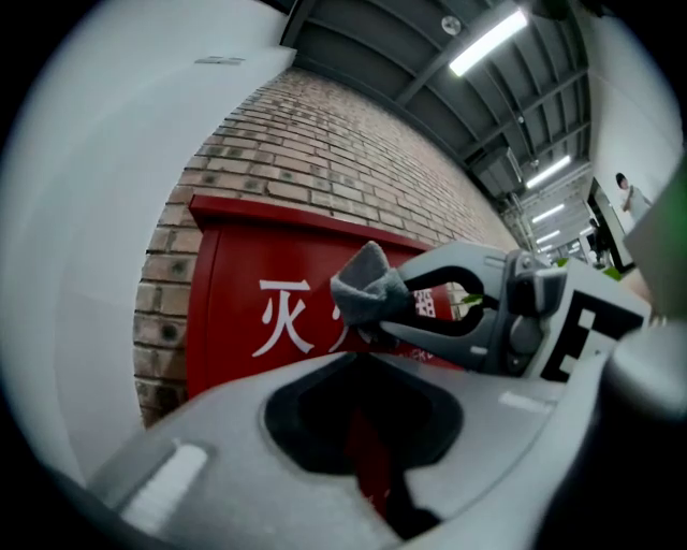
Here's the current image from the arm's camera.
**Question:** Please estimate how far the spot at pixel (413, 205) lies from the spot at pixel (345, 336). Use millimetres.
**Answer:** Approximately 727 mm.

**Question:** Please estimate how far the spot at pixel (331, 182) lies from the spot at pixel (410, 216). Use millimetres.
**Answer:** Approximately 362 mm.

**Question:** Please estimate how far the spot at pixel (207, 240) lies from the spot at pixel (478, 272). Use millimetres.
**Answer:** Approximately 212 mm.

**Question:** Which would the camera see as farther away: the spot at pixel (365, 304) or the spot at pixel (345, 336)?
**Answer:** It's the spot at pixel (345, 336).

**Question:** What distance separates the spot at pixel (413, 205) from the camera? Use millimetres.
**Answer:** Depth: 692 mm.

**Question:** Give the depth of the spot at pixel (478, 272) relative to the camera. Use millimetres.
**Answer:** The camera is 95 mm from the spot at pixel (478, 272).

